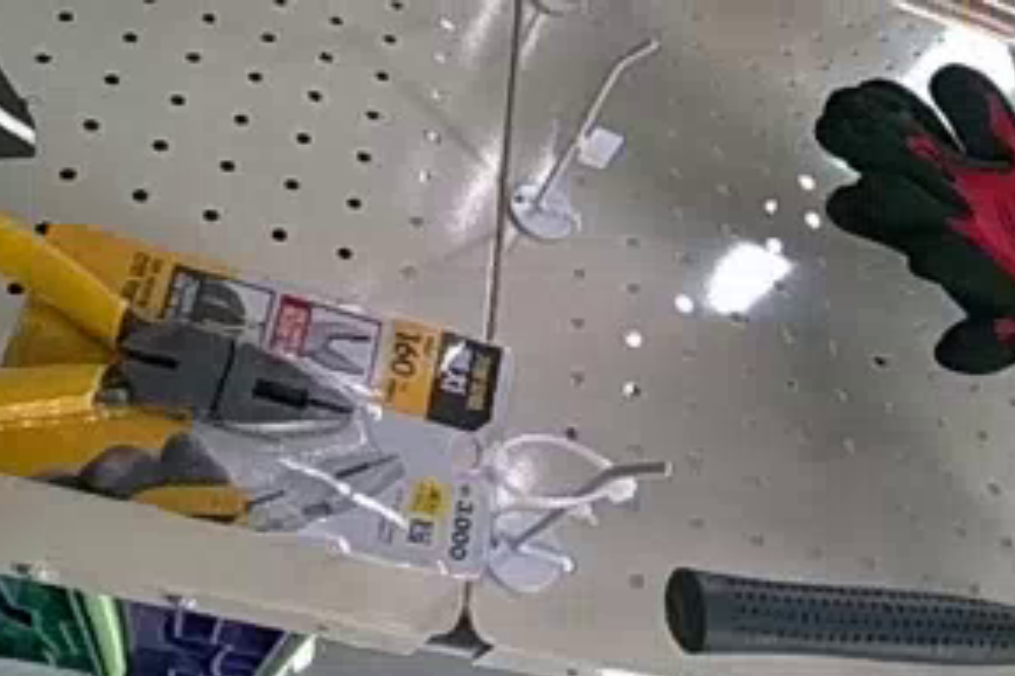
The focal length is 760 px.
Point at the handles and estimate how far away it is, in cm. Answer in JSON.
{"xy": [5, 415], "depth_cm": 17.9}
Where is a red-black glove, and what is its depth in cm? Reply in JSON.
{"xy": [967, 194], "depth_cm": 31.4}
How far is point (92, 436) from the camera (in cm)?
18.6
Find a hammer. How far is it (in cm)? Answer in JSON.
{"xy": [880, 621], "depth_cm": 22.8}
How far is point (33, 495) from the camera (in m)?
0.247
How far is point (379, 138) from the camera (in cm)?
35.9
